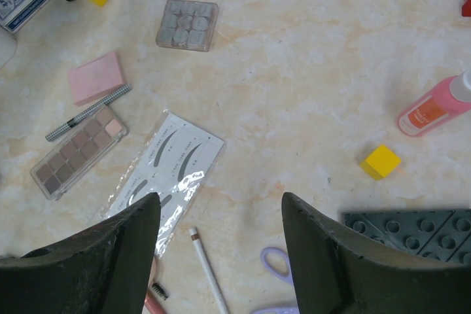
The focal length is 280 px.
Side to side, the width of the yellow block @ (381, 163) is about 3 centimeters.
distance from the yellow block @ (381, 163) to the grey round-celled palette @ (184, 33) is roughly 28 centimeters
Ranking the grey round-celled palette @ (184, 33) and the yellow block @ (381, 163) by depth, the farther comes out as the grey round-celled palette.
